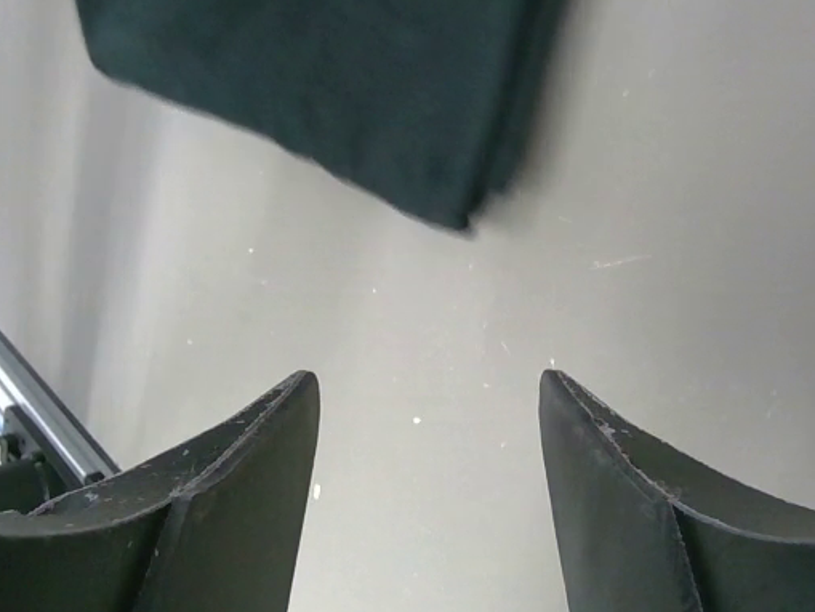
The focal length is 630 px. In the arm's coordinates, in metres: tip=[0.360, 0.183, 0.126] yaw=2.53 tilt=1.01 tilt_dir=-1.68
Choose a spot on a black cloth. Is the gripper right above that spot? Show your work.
Black cloth: at (373, 37)
Going straight down, the gripper lands at: (607, 344)
Gap right in the picture ~ -0.099 m
Gap up in the picture ~ 0.129 m
Picture right, in the arm's axes = (cos(yaw), sin(yaw)) = (cos(2.53), sin(2.53)) = (-0.819, 0.574)
Picture up, in the arm's axes = (-sin(yaw), cos(yaw)) = (-0.574, -0.819)
Move = gap right * picture right + gap up * picture up = -0.099 * (-0.819, 0.574) + 0.129 * (-0.574, -0.819) = (0.007, -0.162) m
Goal = tip + move = (0.360, 0.183) + (0.007, -0.162) = (0.367, 0.021) m
Length of the move = sqrt(0.007**2 + (-0.162)**2) = 0.162 m
Lined up (within 0.02 m)? 0.162 >= 0.02, so no
